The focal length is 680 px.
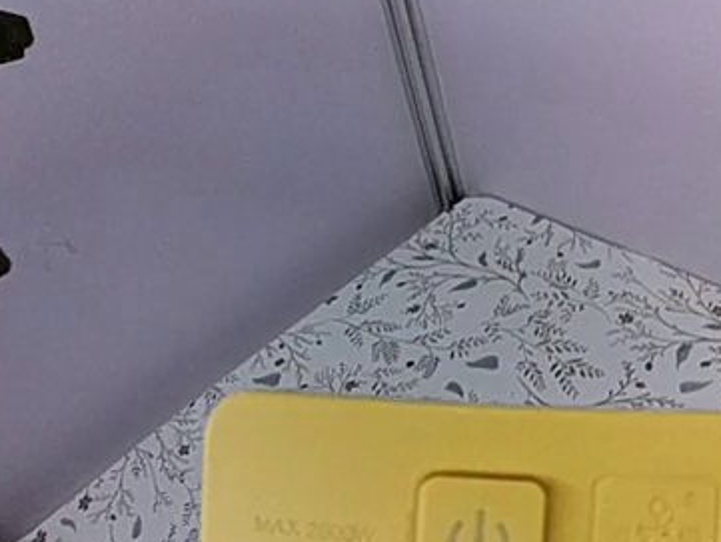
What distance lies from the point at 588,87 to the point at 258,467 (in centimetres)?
62.0

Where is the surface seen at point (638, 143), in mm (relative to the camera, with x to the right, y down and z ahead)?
(258, -123, 597)

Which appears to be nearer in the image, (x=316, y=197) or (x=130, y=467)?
(x=130, y=467)

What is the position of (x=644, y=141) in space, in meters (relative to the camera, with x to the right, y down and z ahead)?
(0.262, -0.124, 0.590)

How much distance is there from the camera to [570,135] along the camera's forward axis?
667 mm

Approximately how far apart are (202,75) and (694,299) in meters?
0.53

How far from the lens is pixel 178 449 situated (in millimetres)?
659

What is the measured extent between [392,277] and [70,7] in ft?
1.47

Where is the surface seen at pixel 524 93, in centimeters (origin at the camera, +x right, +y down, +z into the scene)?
(16.9, -18.8, 68.7)

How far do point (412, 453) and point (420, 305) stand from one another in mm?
660

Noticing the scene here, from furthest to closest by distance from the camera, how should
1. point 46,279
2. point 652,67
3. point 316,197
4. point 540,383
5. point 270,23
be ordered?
point 316,197
point 270,23
point 46,279
point 540,383
point 652,67

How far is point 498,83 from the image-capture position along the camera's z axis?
0.71 meters

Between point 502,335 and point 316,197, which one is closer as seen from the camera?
point 502,335

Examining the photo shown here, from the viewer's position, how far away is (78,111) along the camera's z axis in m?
0.59

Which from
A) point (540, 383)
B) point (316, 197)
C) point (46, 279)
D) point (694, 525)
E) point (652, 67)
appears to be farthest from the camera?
point (316, 197)

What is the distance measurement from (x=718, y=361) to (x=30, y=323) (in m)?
0.65

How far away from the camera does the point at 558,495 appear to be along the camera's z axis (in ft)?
0.20

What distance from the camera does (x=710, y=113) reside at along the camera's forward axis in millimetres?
509

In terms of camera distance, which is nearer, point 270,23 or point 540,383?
point 540,383

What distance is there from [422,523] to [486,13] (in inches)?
26.64

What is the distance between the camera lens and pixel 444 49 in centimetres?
74.6

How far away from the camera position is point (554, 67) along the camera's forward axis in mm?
631

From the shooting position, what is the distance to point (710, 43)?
47.1cm
